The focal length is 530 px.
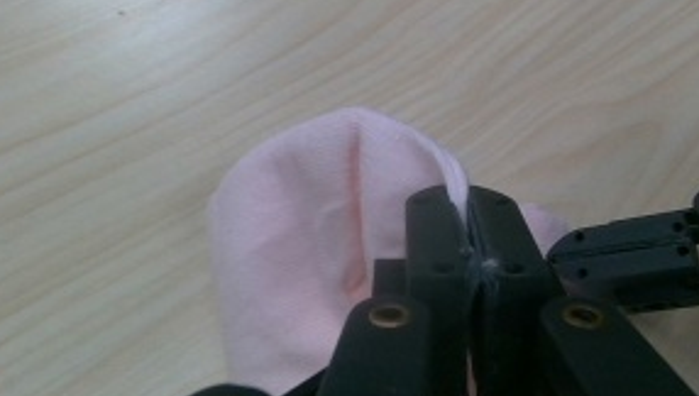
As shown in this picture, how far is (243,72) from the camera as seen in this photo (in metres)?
0.21

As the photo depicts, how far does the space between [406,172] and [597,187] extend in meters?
0.10

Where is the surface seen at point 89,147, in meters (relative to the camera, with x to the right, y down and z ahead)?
(-0.087, -0.017, 0.188)

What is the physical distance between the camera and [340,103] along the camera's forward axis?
201 millimetres

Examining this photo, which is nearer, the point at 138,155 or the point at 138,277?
the point at 138,277

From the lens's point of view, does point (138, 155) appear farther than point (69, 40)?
No

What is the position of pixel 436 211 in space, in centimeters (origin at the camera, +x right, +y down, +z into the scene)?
(1.7, 0.3, 10.0)

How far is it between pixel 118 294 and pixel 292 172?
0.06 metres

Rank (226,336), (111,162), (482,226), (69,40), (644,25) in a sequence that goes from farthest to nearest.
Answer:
1. (644,25)
2. (69,40)
3. (111,162)
4. (226,336)
5. (482,226)

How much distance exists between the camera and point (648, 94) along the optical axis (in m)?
0.21

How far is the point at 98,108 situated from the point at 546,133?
0.537 ft

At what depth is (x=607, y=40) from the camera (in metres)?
0.23

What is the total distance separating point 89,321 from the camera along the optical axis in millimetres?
160

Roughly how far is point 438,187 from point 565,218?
0.280 ft

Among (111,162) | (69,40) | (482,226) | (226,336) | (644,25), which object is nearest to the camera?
(482,226)

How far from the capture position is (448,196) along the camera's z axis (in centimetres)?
10.8

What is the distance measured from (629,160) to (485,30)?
81mm

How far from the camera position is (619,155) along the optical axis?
195 millimetres

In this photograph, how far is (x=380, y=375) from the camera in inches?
2.41

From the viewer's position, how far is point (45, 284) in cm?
16.5

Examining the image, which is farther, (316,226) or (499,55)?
(499,55)

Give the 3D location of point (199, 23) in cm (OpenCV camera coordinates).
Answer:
(-5.9, -6.9, 21.8)

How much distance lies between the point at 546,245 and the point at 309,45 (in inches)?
4.73
